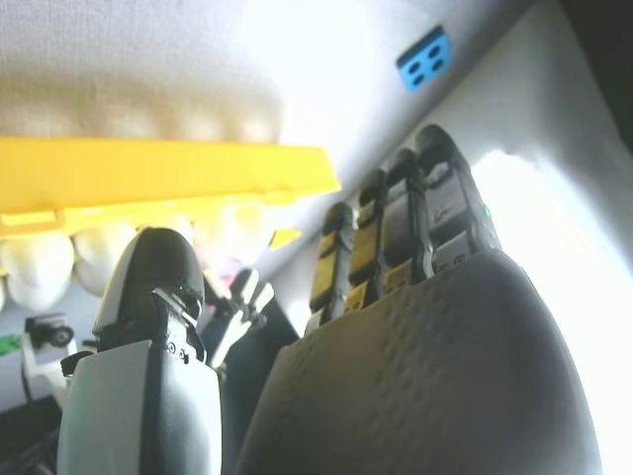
Query: Estimate how far from the lens the spot at (186, 111) is.
Result: roughly 20.7 centimeters
Query: Estimate how far from the lens the spot at (471, 320) is.
Result: roughly 6.1 centimeters
Query: Estimate how far from the lens the spot at (109, 180) is.
Result: roughly 15.1 centimeters
Query: Estimate how far from the lens the spot at (548, 59) is.
Result: roughly 28.3 centimeters
Query: Estimate how far from the lens the spot at (394, 84) is.
Result: roughly 29.0 centimeters
Query: Estimate how far from the lens the spot at (293, 26) is.
Result: roughly 19.3 centimeters
